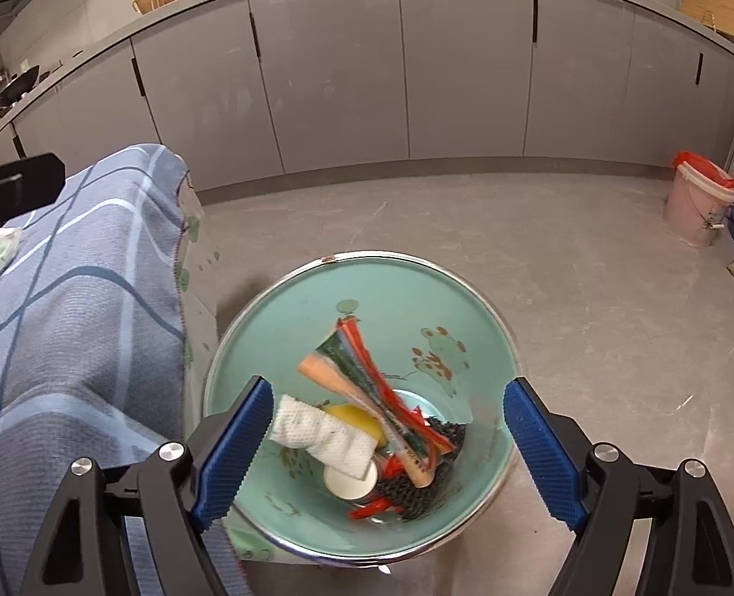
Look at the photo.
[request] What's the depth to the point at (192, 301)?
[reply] 44.3 centimetres
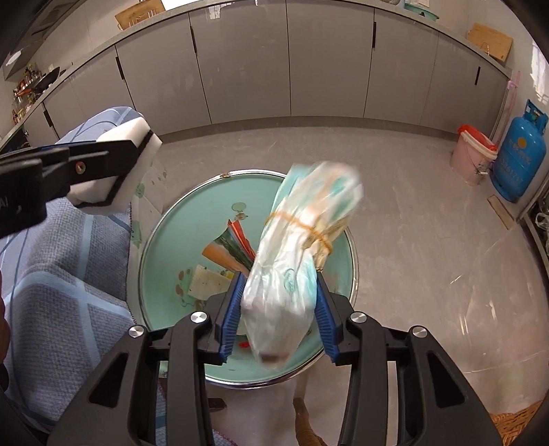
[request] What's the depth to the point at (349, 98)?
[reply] 92.2 centimetres
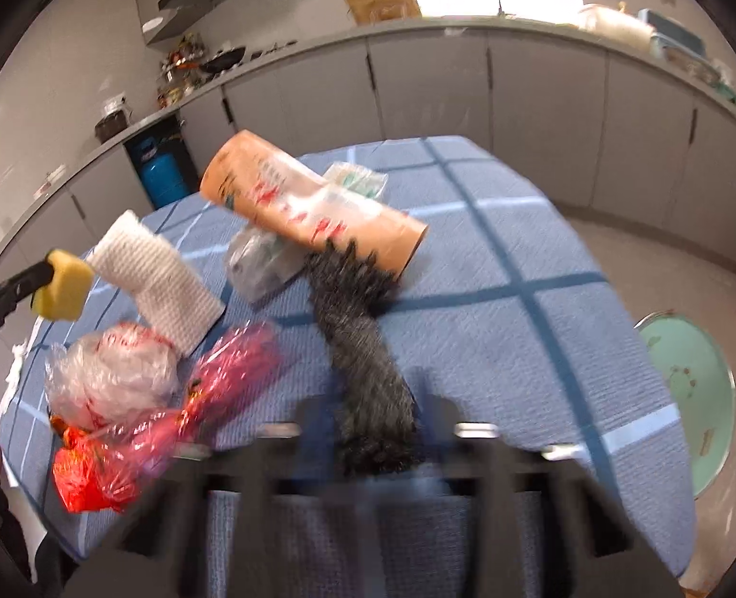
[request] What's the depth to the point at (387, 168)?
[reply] 32.2 centimetres
